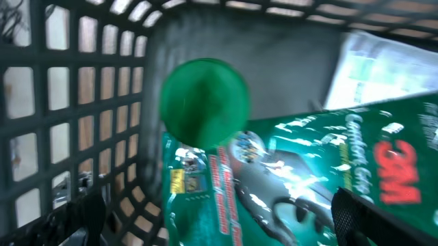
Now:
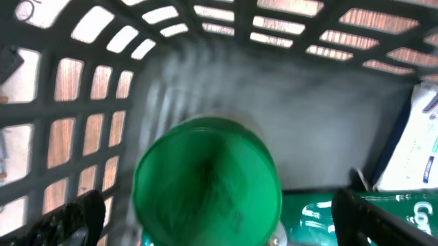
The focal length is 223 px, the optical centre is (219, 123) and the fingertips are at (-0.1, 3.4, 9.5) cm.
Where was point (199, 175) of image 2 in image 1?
[198, 91]
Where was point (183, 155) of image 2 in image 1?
[188, 79]
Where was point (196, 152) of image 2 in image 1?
[196, 77]
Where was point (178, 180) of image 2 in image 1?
[186, 95]
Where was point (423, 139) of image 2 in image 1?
[353, 71]
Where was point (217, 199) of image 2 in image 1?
[210, 104]
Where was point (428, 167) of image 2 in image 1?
[358, 91]
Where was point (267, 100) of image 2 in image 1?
[245, 52]
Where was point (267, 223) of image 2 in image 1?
[242, 118]
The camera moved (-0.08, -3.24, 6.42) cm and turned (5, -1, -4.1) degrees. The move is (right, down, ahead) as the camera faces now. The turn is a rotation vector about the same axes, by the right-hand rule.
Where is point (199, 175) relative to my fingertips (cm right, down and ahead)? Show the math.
In image 1: (198, 91)
Lens distortion: small
Corrected for the turn = (198, 91) rotated by (-5, 1, 4.1) degrees = (204, 109)
Shift in y = 109 − 175 = -66 px
Pixels from centre = 109 − 123 = -14 px
Depth = (focal length × move down − pixels from centre × move ahead) / shift = (223 × (-3.24) − (-14) × 6.42) / (-66) = (-722.52 − (-89.88)) / (-66) = -632.64 / (-66) = 9.6 cm
Right of the camera = (x − centre x) × depth / focal length = (199 − 219) × 9.6 / 223 = -0.9 cm
Down from the camera = (y − centre y) × depth / focal length = (175 − 123) × 9.6 / 223 = 2.2 cm
Offset = (right, down, depth) − fingertips = (-0.9, 2.2, 9.6) − (-0.1, 3.4, 9.5) = (-0.8, -1.2, 0.1) cm
Between the fingers? maybe
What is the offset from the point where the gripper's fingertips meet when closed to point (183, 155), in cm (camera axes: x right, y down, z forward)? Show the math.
In image 1: (188, 79)
Lens distortion: small
Corrected for the turn = (188, 79) rotated by (-5, 1, 4.1) degrees = (195, 97)
Shift in y = 97 − 155 = -58 px
Pixels from centre = 97 − 123 = -26 px
Depth = (focal length × move down − pixels from centre × move ahead) / shift = (223 × (-3.24) − (-26) × 6.42) / (-58) = (-722.52 − (-166.92)) / (-58) = -555.6 / (-58) = 9.6 cm
Right of the camera = (x − centre x) × depth / focal length = (183 − 219) × 9.6 / 223 = -1.5 cm
Down from the camera = (y − centre y) × depth / focal length = (155 − 123) × 9.6 / 223 = 1.4 cm
Offset = (right, down, depth) − fingertips = (-1.5, 1.4, 9.6) − (-0.1, 3.4, 9.5) = (-1.4, -2.0, 0.1) cm
Between the fingers? maybe
